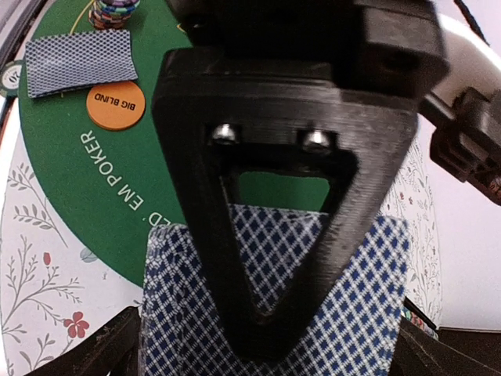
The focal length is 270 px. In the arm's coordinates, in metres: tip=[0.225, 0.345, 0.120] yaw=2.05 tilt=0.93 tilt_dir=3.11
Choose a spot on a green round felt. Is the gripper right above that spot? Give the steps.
Green round felt: pixel (112, 218)
Spot straight below the gripper: (255, 322)
Error right in the picture ~ -0.051 m
Error up in the picture ~ 0.054 m
Picture right, in the arm's axes = (cos(yaw), sin(yaw)) = (cos(2.05), sin(2.05)) = (-0.461, 0.887)
Picture up, in the arm's axes = (-sin(yaw), cos(yaw)) = (-0.887, -0.461)
Move = error right * picture right + error up * picture up = -0.051 * (-0.461, 0.887) + 0.054 * (-0.887, -0.461) = (-0.024, -0.070) m
Goal = tip + move = (0.225, 0.345) + (-0.024, -0.070) = (0.201, 0.275) m
Length of the move = sqrt((-0.024)**2 + (-0.070)**2) = 0.074 m
Lined up (within 0.02 m)? 0.074 >= 0.02, so no
